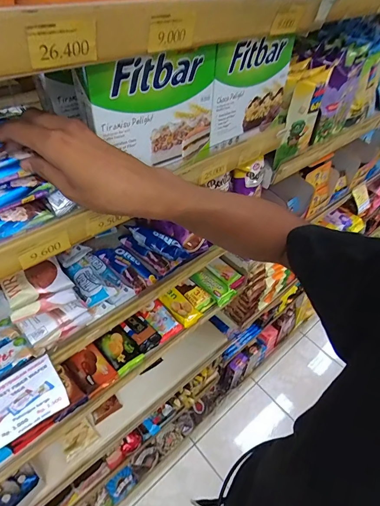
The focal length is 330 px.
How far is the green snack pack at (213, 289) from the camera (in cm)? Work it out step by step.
Edge pixels: (198, 272), (229, 301)
Actual span ≈ 10.2 cm
Span in pixels = √((229 - 198)² + (301 - 272)²) = 42 px
Depth = focal length × actual span / span in pixels = 330 × 10.2 / 42 = 80.1 cm
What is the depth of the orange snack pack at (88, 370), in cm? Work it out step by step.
Edge pixels: (76, 353), (105, 388)
Actual span ≈ 8.6 cm
Span in pixels = √((105 - 76)² + (388 - 353)²) = 45 px
Depth = focal length × actual span / span in pixels = 330 × 8.6 / 45 = 63.1 cm
